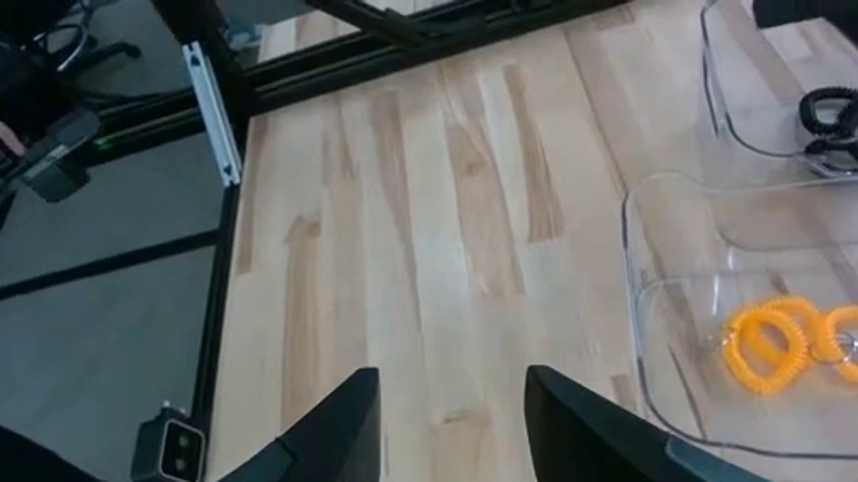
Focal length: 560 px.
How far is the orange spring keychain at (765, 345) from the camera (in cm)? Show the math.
Real size ~ 5.2 cm
Edges: (734, 377), (792, 320)
Size in pixels = sqrt((792 - 734)**2 + (377 - 320)**2) = 81 px
Depth = focal length * real size / size in pixels = 560 * 5.2 / 81 = 36.0 cm
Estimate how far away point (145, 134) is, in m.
0.697
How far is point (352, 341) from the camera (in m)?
0.464
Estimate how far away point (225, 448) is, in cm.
44.4
